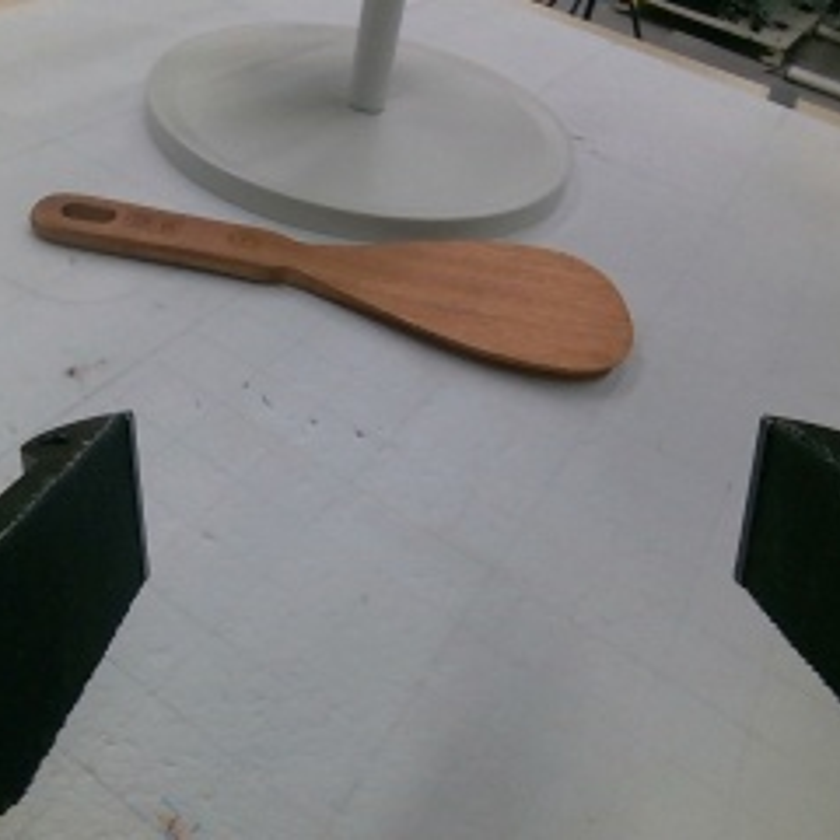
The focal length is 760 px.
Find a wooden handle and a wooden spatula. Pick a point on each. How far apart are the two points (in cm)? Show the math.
Wooden handle: at (85, 222), depth ≈ 27.2 cm
Wooden spatula: at (509, 302), depth ≈ 28.2 cm
Gap across the image ≈ 15.6 cm
Depth gap = 28.2 - 27.2 = 1.0 cm
Distance = √(gap across the image² + depth gap²) = √(15.6² + 1.0²) = 15.6 cm
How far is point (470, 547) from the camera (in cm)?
21.0
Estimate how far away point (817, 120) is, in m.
0.506
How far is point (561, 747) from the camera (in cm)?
17.4
